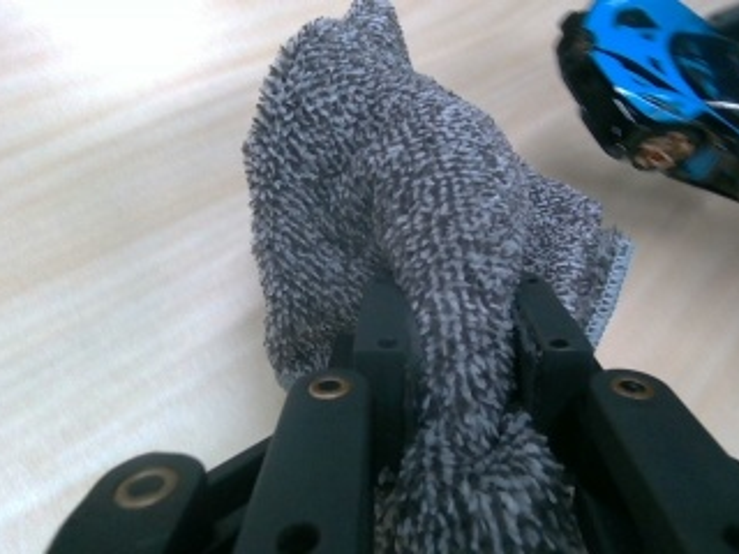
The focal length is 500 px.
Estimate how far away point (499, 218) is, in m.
0.090
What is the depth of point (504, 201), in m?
0.093
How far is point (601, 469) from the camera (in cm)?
6.4
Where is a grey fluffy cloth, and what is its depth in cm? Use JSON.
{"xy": [398, 192], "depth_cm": 9.2}
